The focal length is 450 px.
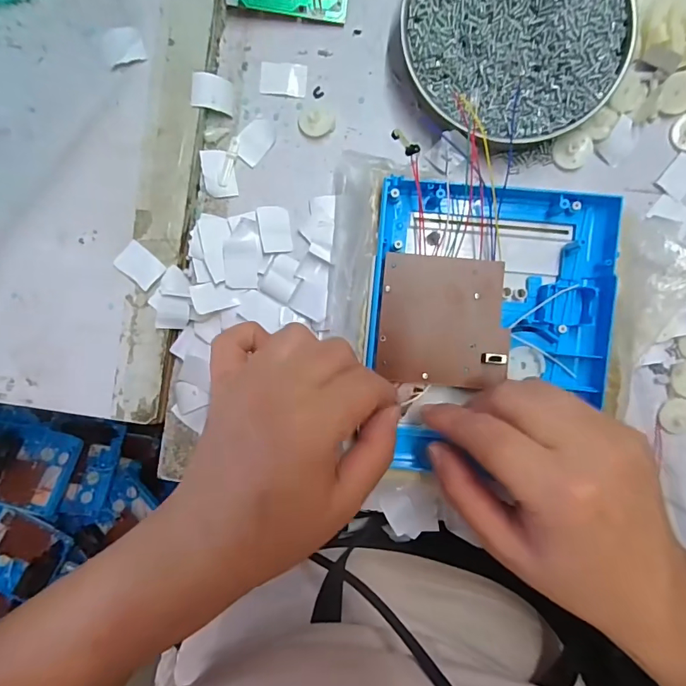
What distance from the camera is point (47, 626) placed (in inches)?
8.30

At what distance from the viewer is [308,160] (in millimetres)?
290

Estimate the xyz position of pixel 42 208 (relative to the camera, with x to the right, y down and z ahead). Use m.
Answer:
(-0.190, -0.085, 0.283)

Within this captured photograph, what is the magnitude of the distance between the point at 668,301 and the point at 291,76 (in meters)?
0.27

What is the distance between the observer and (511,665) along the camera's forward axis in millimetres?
285

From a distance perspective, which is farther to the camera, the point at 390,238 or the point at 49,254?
the point at 49,254

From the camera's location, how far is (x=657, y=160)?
0.942 ft

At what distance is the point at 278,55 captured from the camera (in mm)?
288

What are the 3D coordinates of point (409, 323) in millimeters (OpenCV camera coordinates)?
(38, -11, 256)

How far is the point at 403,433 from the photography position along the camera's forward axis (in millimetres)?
264

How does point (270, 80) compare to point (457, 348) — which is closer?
point (457, 348)

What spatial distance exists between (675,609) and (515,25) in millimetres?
314

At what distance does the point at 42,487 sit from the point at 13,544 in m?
0.13

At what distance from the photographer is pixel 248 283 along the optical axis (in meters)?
0.29

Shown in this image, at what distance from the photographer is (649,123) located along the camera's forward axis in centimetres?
28.7

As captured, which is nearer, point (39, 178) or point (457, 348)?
point (457, 348)

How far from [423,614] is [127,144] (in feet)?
1.19

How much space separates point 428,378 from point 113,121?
9.84 inches

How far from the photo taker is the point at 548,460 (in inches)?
7.31

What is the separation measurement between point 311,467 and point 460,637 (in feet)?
0.66

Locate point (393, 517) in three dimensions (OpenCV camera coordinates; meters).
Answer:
(0.033, 0.115, 0.293)
